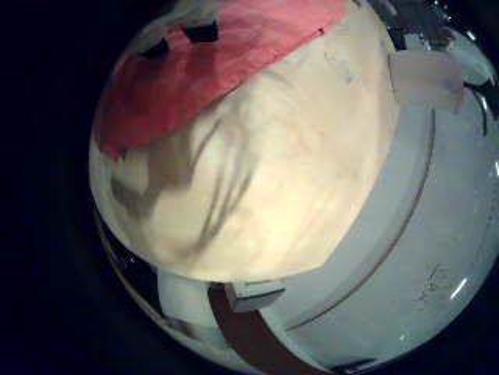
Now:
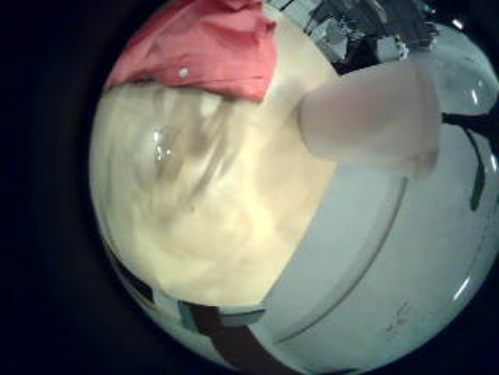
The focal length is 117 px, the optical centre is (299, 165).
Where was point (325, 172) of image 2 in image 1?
[396, 112]
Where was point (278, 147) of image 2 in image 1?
[384, 75]
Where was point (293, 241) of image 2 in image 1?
[378, 167]
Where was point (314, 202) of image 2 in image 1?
[391, 133]
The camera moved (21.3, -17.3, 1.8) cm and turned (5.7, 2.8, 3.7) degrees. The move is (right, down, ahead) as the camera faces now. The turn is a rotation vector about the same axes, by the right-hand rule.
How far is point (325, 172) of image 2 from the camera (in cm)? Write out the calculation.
In image 1: (396, 112)
Lens distortion: too large to triangulate
Estimated depth: about 28.7 cm
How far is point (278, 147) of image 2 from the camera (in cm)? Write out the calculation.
In image 1: (384, 75)
Lens distortion: too large to triangulate
Estimated depth: about 20.1 cm
